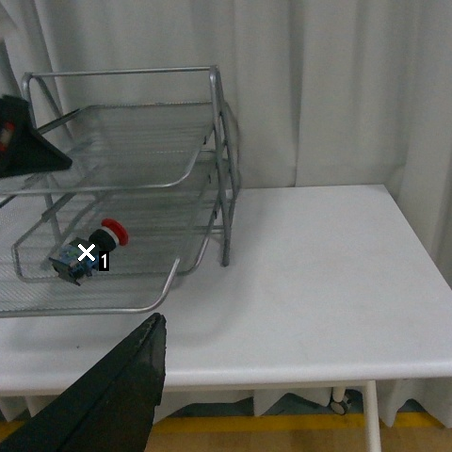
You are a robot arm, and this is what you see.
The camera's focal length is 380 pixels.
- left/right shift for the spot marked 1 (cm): 20.8 left
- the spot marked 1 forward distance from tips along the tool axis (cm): 25.5
